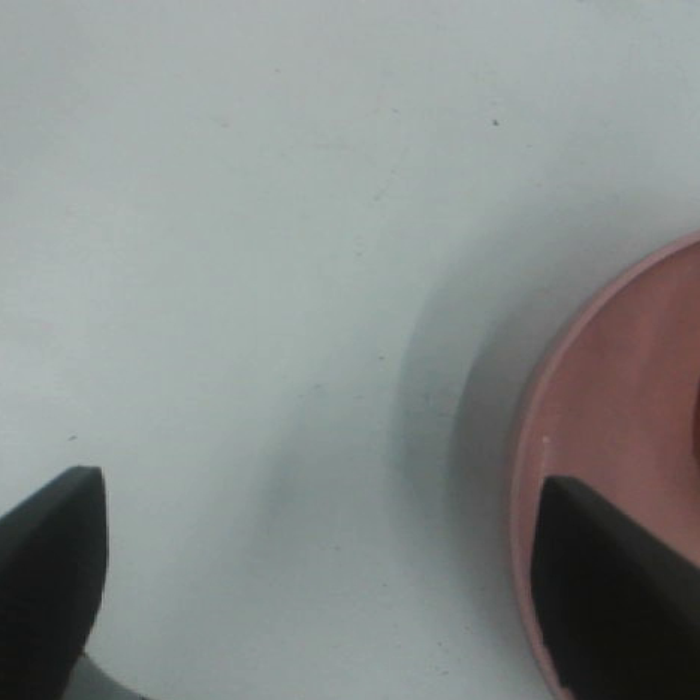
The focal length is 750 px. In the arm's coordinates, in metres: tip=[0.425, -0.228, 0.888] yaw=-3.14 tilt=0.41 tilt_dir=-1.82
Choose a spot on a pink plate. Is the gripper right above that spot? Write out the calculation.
Pink plate: pixel (606, 418)
Spot straight below the gripper: (277, 437)
Gap right in the image ≈ 0.109 m
Gap up in the image ≈ 0.008 m
Image right, in the arm's axes = (cos(yaw), sin(yaw)) = (cos(-3.14), sin(-3.14)) = (-1.000, -0.002)
Image up, in the arm's axes = (-sin(yaw), cos(yaw)) = (0.002, -1.000)
Move = gap right · image right + gap up · image up = 0.109 · (-1.000, -0.002) + 0.008 · (0.002, -1.000) = (-0.109, -0.008) m
New position = tip + move = (0.425, -0.228) + (-0.109, -0.008) = (0.316, -0.236) m
Length of the move = √((-0.109)² + (-0.008)²) = 0.109 m
Lined up (within 0.02 m)? 0.109 ≥ 0.02, so no
